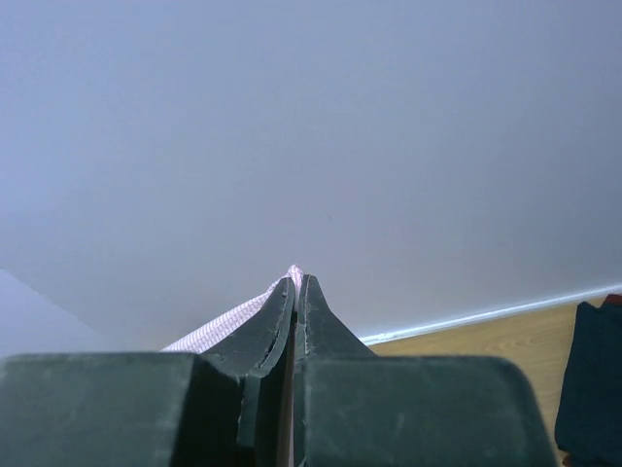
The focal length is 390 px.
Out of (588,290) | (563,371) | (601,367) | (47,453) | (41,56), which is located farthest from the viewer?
(588,290)

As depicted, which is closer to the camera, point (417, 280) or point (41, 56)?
point (41, 56)

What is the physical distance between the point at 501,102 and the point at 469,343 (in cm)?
44.0

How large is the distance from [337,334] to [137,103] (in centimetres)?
53.1

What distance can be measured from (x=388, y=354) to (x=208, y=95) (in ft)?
1.915

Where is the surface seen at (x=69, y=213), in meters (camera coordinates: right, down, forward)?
(-0.415, -0.039, 0.648)

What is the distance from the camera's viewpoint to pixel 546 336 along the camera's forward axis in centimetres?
65.9

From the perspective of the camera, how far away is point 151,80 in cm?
49.4

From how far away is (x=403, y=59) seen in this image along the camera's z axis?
459 millimetres

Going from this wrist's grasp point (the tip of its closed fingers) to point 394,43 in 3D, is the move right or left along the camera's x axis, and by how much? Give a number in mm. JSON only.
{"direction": "right", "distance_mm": 101}

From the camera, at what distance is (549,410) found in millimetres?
579

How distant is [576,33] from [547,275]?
0.404 metres

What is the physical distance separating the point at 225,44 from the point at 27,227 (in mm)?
505

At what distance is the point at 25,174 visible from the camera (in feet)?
1.979

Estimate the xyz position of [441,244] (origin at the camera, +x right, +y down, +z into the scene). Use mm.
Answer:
(216, 14, 643)

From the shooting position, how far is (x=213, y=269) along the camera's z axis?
716 millimetres

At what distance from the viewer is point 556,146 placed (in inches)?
20.38

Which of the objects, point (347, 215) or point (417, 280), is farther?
point (417, 280)

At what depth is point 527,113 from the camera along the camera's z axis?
19.35 inches

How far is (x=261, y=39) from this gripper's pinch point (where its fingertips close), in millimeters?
400

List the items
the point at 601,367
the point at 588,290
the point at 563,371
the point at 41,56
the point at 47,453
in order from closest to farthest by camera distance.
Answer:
the point at 47,453, the point at 41,56, the point at 601,367, the point at 563,371, the point at 588,290

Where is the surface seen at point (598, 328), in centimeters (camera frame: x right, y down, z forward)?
(43.1, 13.9, 57.4)

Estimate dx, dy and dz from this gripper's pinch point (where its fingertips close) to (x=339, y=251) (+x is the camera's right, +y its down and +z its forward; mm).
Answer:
(51, 7, 518)

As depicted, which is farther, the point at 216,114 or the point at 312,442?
the point at 216,114

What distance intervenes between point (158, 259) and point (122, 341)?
1.062 ft

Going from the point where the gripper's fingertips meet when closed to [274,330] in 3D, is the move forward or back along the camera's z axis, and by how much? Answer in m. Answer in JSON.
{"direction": "back", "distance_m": 0.058}

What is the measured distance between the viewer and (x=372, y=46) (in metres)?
0.451
